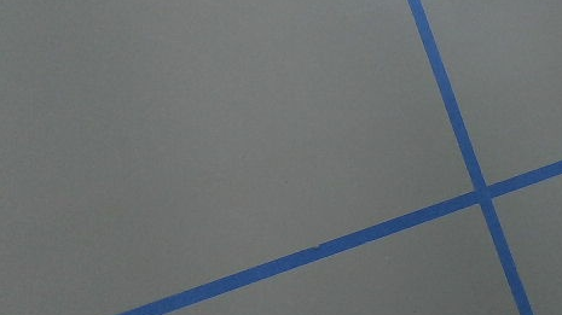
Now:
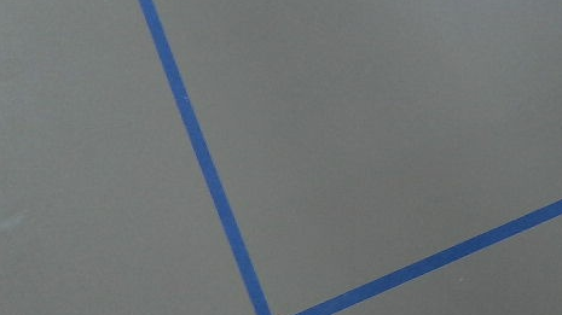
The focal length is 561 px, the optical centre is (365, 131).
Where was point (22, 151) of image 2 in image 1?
out of view
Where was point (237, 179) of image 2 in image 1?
out of view
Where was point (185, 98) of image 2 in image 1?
out of view
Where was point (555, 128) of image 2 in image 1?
[281, 182]
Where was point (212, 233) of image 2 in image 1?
out of view
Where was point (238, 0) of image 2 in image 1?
out of view
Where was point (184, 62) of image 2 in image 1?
out of view
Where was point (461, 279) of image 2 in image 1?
out of view
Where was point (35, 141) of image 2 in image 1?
out of view
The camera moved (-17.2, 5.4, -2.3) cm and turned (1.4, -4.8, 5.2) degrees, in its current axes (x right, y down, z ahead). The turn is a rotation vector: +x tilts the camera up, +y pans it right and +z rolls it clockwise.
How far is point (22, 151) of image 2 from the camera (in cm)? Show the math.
Match in image 1: out of view, so can't triangulate
Estimated depth: about 41.6 cm
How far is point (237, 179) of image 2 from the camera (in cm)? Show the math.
Match in image 1: out of view, so can't triangulate
Estimated depth: about 42.0 cm
